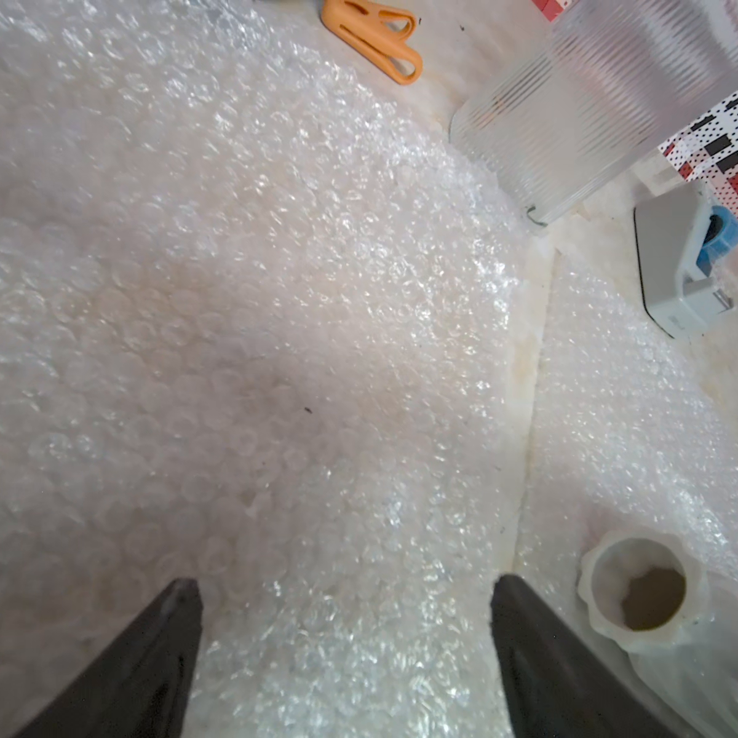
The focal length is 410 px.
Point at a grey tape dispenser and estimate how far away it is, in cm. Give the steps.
Position in the image: (679, 256)
Edges: (682, 185), (700, 331)
Apparent size = sqrt((700 - 682)^2 + (331 - 185)^2) = 147 px
True size ≈ 11.8 cm
Distance = focal length * true size / apparent size = 410 * 11.8 / 147 = 32.9 cm
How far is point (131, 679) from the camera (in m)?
0.07
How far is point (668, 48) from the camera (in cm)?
18.1
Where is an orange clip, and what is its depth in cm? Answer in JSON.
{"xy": [376, 39], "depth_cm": 21.5}
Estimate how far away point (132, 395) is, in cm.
12.0
